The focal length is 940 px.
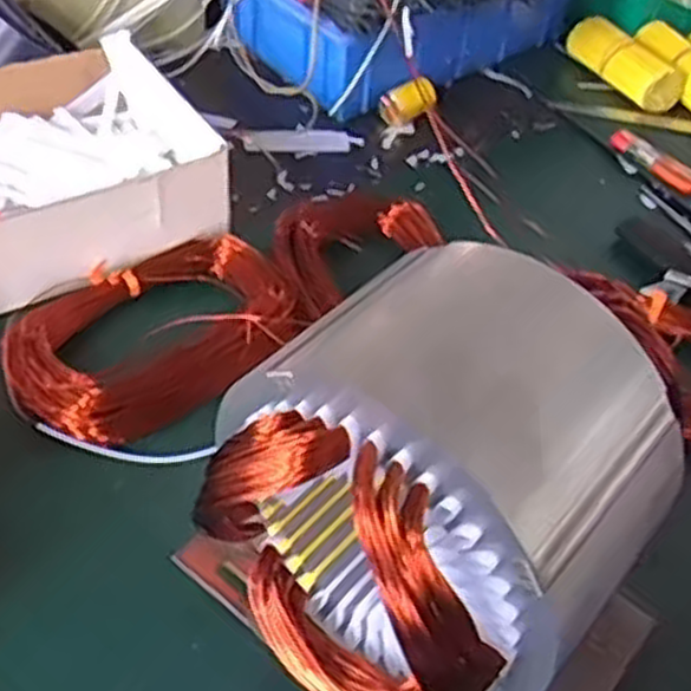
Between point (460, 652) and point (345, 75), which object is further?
point (345, 75)

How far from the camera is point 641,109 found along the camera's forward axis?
878 mm

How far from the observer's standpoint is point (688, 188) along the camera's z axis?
781 mm

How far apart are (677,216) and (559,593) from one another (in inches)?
20.78

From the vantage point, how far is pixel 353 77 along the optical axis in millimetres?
802

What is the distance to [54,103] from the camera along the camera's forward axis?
0.73 m

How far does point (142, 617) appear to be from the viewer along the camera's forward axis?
47.4 centimetres

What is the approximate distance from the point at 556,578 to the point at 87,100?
57.4 cm

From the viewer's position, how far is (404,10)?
2.566ft

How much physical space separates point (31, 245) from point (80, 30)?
0.33 metres

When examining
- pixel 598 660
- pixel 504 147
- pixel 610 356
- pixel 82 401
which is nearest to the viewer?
pixel 610 356

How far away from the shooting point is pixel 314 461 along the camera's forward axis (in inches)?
12.54

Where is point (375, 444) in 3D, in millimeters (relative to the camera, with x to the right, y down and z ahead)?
(10, 33, 316)

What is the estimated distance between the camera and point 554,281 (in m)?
0.36

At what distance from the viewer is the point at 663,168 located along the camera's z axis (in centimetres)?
79.7

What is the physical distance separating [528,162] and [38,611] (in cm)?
54.0

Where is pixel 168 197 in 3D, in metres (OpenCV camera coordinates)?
(-0.120, -0.100, 0.631)

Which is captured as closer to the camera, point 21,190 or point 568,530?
point 568,530

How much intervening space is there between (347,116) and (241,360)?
1.118 ft

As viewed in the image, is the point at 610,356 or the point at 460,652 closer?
the point at 460,652

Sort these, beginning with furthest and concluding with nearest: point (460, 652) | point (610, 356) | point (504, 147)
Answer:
point (504, 147), point (610, 356), point (460, 652)

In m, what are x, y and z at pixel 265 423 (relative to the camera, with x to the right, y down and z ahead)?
(-0.029, 0.028, 0.335)

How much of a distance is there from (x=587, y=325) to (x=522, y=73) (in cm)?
63.2
